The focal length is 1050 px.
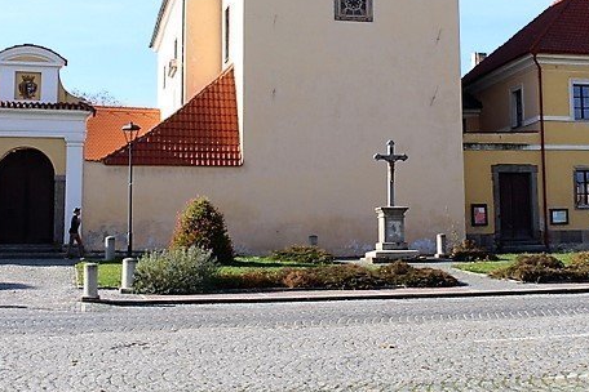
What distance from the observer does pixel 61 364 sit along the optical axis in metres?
11.6

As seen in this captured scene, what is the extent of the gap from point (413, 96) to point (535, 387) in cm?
2488

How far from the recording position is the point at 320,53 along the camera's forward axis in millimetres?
33450

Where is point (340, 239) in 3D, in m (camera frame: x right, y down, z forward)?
(1.45, 1.34, 33.21)

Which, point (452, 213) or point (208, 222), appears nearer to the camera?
point (208, 222)

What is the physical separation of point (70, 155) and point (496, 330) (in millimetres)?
21602

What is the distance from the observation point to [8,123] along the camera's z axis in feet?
109

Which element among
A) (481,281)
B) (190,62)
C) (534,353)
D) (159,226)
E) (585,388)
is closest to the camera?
(585,388)

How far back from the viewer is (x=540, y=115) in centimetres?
3539

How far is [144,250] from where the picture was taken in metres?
32.0

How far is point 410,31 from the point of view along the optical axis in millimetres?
33856

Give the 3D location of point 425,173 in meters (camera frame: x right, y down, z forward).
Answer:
(4.18, -0.71, 33.54)

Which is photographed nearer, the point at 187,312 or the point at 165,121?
the point at 187,312

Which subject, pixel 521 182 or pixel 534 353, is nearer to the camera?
pixel 534 353

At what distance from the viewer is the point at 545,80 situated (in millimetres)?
35612

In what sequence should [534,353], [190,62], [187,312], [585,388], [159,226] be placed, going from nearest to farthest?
1. [585,388]
2. [534,353]
3. [187,312]
4. [159,226]
5. [190,62]

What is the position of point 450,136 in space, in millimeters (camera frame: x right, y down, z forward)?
(5032, -1935, 33845)

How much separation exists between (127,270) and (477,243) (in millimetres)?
15663

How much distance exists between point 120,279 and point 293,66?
38.0 feet

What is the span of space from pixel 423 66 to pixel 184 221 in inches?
438

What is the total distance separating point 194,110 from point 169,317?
17082 millimetres

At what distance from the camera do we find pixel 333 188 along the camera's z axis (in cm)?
3324

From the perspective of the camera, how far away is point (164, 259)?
22140 mm
